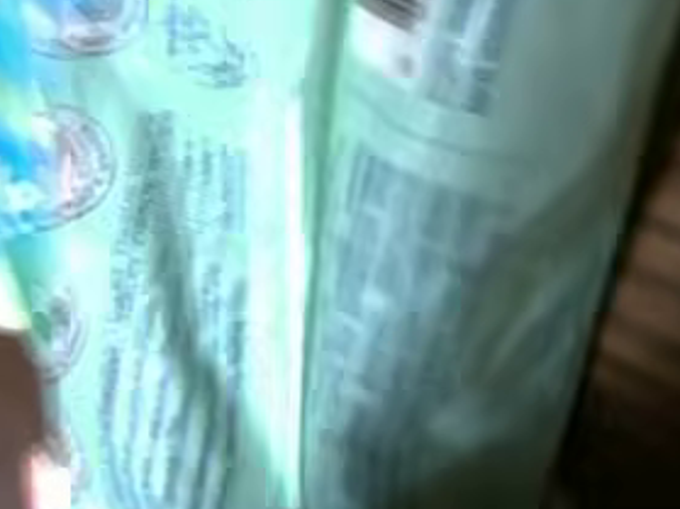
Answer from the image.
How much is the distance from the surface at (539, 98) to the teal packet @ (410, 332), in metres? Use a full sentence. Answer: From the surface at (539, 98) to the teal packet @ (410, 332) it is 0.026m.
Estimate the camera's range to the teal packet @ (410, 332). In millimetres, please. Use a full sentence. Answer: Seen from the camera, the teal packet @ (410, 332) lies at a depth of 79mm.
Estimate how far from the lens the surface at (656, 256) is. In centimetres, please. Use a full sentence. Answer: The distance from the camera to the surface at (656, 256) is 7.8cm.
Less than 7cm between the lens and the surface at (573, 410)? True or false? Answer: false
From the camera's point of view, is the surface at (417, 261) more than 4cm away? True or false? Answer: true
